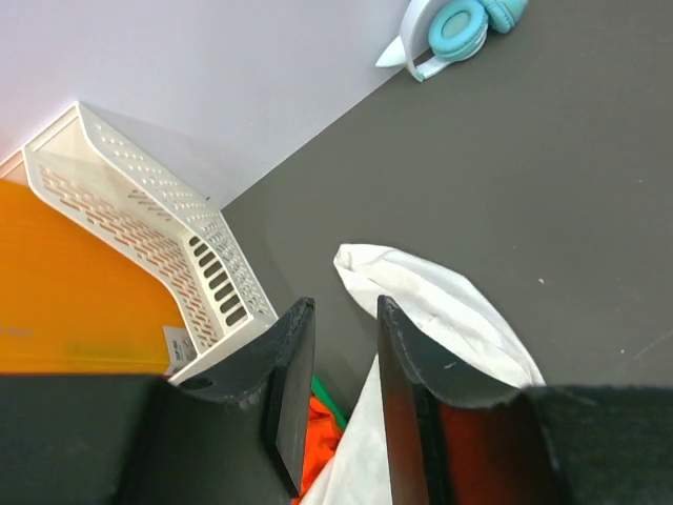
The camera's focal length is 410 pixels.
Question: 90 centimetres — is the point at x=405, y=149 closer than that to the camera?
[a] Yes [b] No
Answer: [a] Yes

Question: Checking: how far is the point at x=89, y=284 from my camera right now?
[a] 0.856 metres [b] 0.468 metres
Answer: [b] 0.468 metres

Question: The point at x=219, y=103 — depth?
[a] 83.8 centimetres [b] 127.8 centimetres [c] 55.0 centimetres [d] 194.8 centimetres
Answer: [c] 55.0 centimetres

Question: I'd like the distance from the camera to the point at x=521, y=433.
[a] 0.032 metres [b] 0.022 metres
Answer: [a] 0.032 metres

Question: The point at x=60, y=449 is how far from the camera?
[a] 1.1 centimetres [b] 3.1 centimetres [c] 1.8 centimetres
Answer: [b] 3.1 centimetres

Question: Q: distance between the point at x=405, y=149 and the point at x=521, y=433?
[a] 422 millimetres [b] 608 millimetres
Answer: [b] 608 millimetres

